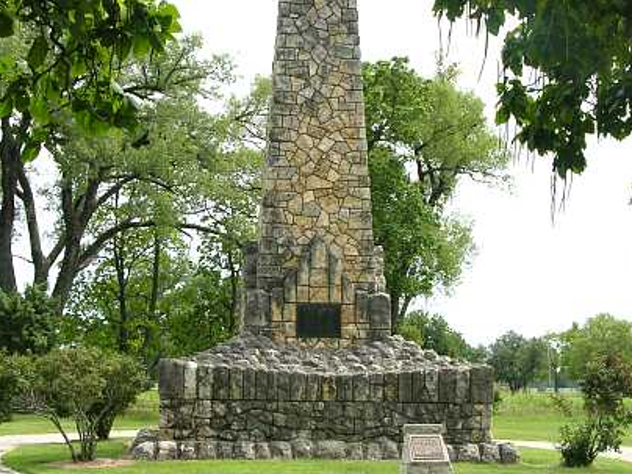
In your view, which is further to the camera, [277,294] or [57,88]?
[277,294]

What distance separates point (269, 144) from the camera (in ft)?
73.9

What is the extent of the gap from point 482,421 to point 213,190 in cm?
1975

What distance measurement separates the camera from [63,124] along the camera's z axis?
3390 cm

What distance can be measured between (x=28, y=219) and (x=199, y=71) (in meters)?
8.33

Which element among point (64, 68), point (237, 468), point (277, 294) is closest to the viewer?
point (64, 68)

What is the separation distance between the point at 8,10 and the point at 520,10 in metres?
3.63

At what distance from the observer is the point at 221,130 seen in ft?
126

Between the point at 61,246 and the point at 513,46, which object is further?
the point at 61,246

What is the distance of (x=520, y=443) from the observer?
23.9m

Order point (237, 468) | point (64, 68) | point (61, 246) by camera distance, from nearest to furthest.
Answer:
1. point (64, 68)
2. point (237, 468)
3. point (61, 246)

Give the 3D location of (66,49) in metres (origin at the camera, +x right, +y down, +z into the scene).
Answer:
(-1.44, -1.08, 6.01)

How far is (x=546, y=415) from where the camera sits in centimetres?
3995

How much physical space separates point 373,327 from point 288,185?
11.6ft

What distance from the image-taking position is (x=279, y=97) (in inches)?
891

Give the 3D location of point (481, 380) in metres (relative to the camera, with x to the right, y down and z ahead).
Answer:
(3.00, 2.61, 18.95)

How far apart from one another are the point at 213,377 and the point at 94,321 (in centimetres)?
3121

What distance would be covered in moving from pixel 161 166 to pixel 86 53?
3056 cm

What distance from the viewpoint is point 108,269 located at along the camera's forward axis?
1973 inches

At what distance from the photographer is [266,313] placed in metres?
21.7

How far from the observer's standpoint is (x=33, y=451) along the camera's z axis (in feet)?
64.2

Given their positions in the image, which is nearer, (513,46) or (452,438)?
(513,46)

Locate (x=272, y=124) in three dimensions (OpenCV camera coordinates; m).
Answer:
(-0.93, -2.44, 22.54)
